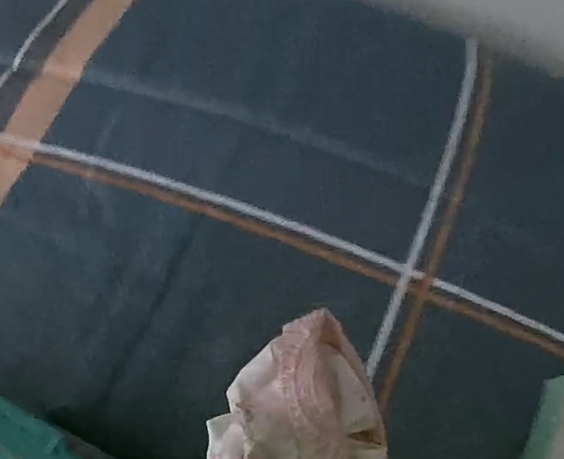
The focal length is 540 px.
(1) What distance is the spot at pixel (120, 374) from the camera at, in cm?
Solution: 21.8 cm
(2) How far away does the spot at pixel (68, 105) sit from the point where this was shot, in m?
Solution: 0.268 m
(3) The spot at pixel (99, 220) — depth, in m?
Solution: 0.243 m
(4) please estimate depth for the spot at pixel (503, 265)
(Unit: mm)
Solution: 238 mm
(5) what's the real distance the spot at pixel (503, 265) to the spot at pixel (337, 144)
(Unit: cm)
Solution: 9.6 cm
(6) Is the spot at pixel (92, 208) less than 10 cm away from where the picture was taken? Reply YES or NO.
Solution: NO
